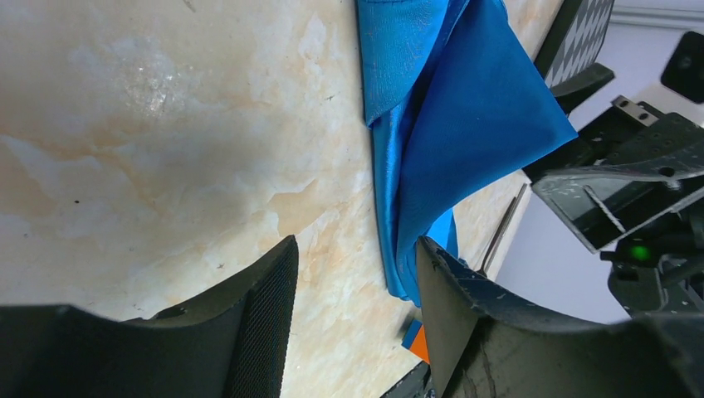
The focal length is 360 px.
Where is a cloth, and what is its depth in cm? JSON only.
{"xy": [465, 118], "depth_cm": 20.3}
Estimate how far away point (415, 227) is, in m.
0.24
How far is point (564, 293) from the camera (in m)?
0.83
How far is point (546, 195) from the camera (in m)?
0.22
